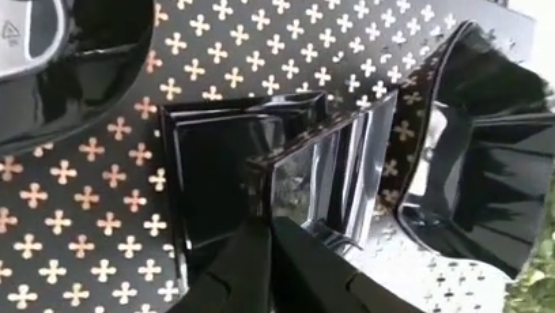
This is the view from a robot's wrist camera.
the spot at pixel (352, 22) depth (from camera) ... 0.195m.
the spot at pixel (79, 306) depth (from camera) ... 0.138m.
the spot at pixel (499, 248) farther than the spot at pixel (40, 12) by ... 0.090m.
